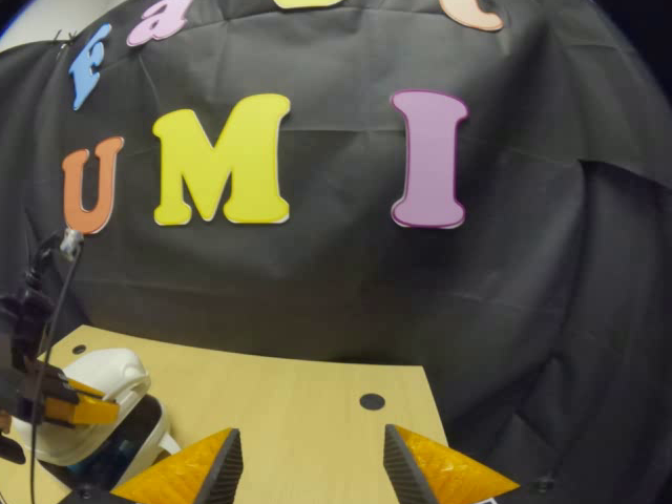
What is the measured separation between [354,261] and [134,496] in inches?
25.96

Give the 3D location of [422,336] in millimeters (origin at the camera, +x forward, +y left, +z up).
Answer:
(753, -202, -211)

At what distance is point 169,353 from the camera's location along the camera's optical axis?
76.1 cm

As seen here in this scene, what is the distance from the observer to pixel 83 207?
2.380 ft

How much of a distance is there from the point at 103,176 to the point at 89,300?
0.38 m

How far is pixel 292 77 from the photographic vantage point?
25.93 inches

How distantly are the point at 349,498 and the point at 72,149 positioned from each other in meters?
1.09

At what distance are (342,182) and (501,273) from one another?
412mm

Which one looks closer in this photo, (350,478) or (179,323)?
(350,478)

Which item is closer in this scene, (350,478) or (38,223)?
(350,478)

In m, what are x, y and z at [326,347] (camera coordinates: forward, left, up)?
(0.766, 0.021, -0.245)

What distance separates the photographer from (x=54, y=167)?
0.70 metres

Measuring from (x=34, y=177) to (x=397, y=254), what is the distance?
3.417 feet

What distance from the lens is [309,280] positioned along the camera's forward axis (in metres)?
0.73

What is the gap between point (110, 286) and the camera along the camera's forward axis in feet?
2.47

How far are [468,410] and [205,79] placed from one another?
1.15 metres

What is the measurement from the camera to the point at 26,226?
740 millimetres

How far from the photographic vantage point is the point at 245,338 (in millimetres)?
773

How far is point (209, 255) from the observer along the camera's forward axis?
72.9 cm

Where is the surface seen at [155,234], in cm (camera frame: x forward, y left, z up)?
(73.5, 41.6, 6.4)
